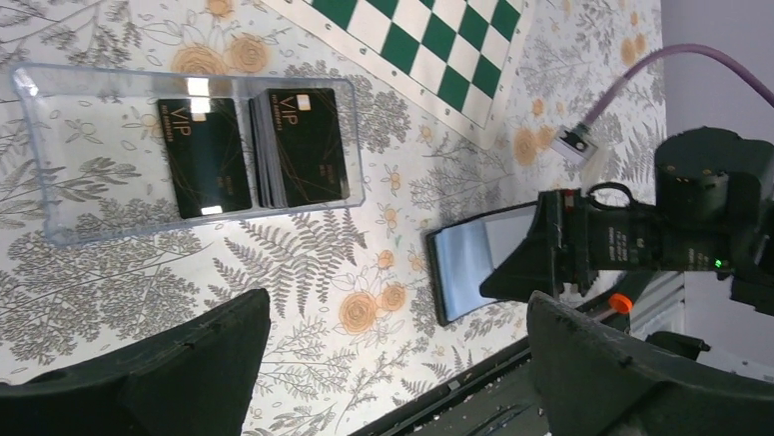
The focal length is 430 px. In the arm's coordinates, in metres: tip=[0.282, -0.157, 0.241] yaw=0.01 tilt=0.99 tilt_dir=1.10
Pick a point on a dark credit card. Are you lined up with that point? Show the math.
Dark credit card: pixel (197, 119)
Going straight down, the gripper lands at: (229, 257)
Error right in the picture ≈ -0.023 m
Error up in the picture ≈ 0.103 m
Picture right, in the arm's axes = (cos(yaw), sin(yaw)) = (cos(0.01), sin(0.01)) = (1.000, 0.010)
Picture up, in the arm's axes = (-sin(yaw), cos(yaw)) = (-0.010, 1.000)
Move = error right · picture right + error up · picture up = -0.023 · (1.000, 0.010) + 0.103 · (-0.010, 1.000) = (-0.024, 0.103) m
Target = tip + move = (0.282, -0.157) + (-0.024, 0.103) = (0.258, -0.054) m
Distance to move = √((-0.024)² + 0.103²) = 0.106 m
Lined up (within 0.02 m)? 0.106 ≥ 0.02, so no
